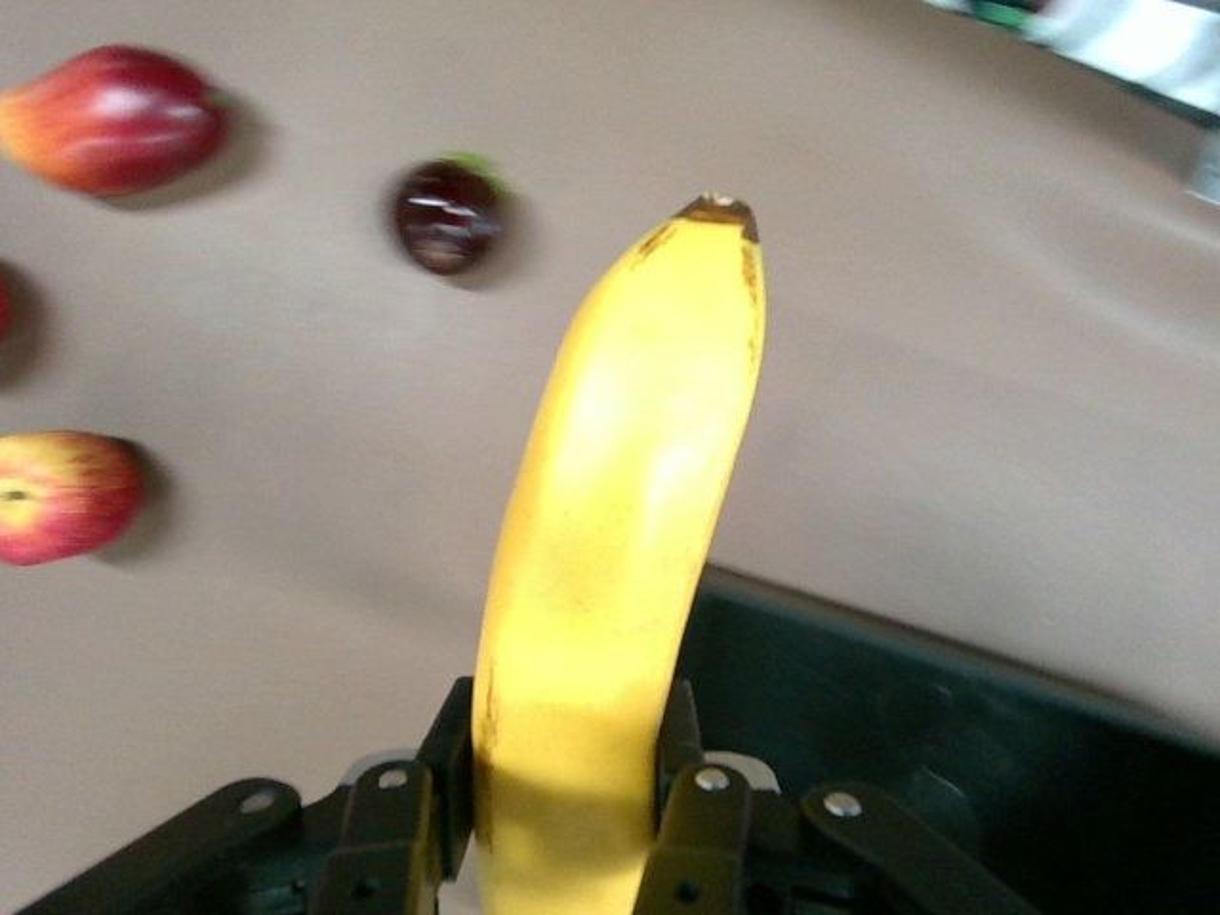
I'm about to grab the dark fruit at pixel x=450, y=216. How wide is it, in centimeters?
5.9 cm.

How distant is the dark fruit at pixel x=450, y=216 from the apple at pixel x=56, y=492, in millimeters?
247 mm.

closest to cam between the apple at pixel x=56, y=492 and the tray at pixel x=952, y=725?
The apple.

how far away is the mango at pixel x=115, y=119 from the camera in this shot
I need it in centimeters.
37.2 cm.

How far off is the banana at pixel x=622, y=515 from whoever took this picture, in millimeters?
122 mm.

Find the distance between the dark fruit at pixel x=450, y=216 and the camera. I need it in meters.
0.373 m.

